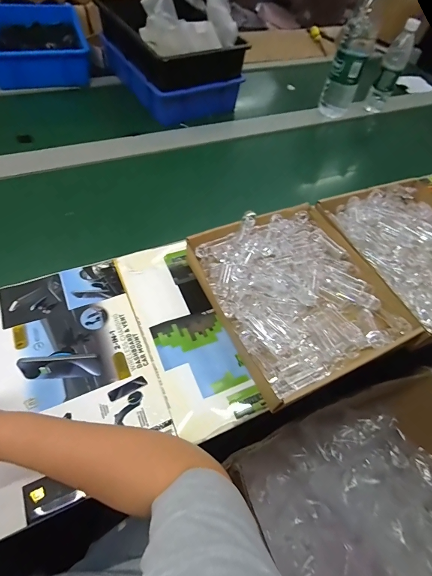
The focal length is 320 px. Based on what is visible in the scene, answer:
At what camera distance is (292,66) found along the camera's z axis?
3.783ft

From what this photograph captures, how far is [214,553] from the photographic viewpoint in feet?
0.742

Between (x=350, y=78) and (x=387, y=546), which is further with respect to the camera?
(x=350, y=78)

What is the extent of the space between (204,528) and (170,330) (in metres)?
0.280

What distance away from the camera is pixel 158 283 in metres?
0.544

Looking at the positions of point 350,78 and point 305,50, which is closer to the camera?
point 350,78

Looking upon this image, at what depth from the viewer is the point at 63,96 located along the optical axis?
3.046 feet

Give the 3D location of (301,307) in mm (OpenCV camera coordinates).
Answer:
(134, 31, 497)

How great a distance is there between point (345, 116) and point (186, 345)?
0.917 m

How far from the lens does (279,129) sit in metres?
0.892

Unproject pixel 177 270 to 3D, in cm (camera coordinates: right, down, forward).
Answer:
(-6.8, -3.1, 56.3)

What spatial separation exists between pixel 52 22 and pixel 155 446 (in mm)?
1382

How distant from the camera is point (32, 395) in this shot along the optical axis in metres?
0.417

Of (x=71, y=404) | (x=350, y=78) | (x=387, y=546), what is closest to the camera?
(x=71, y=404)

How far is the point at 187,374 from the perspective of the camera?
455 millimetres

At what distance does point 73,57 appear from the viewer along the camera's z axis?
0.876m

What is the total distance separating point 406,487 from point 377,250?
0.462 meters

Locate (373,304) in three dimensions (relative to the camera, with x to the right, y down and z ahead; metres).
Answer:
(0.259, 0.027, 0.523)

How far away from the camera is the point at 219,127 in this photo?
34.24 inches

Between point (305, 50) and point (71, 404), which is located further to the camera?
point (305, 50)

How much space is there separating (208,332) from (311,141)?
724 mm

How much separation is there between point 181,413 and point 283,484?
40.3 centimetres

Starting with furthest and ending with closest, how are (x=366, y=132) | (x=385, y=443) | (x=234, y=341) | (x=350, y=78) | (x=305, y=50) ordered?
(x=305, y=50), (x=366, y=132), (x=350, y=78), (x=385, y=443), (x=234, y=341)
